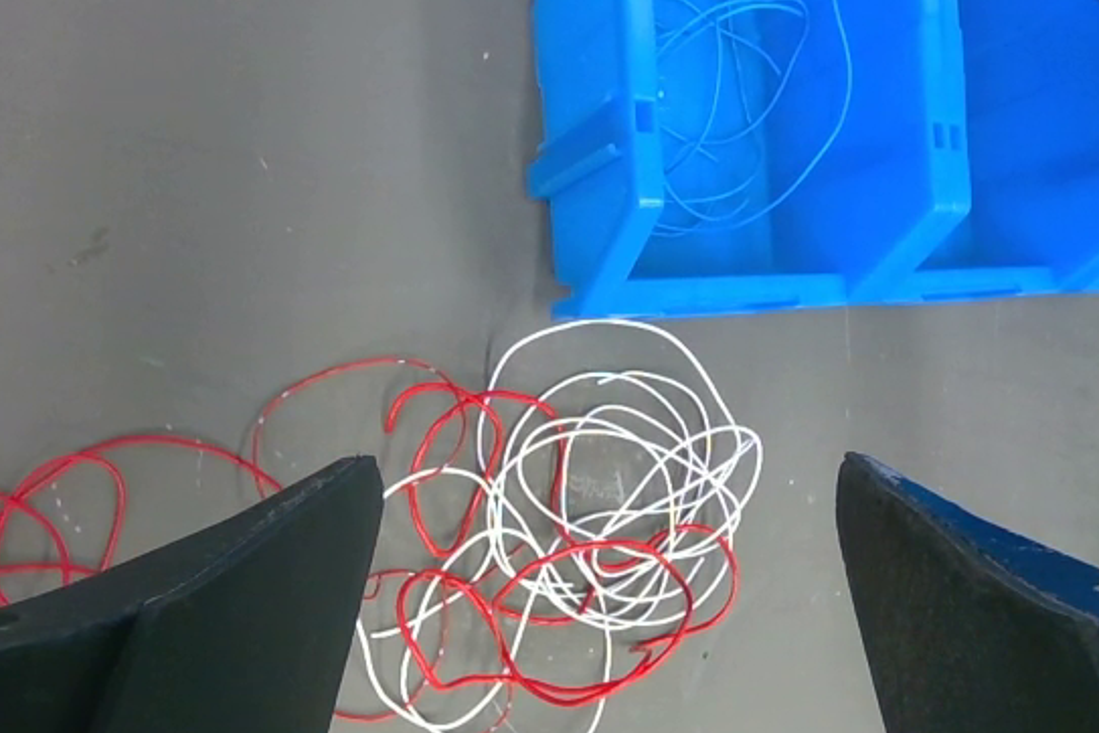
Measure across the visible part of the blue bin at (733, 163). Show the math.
Physical size ≈ 18.2 cm
Opposite edges: (542, 104), (960, 77)
Size in the image = sqrt((960 - 542)^2 + (104 - 77)^2) = 419 px
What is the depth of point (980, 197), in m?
0.484
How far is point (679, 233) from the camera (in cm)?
40.6
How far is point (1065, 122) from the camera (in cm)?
43.1
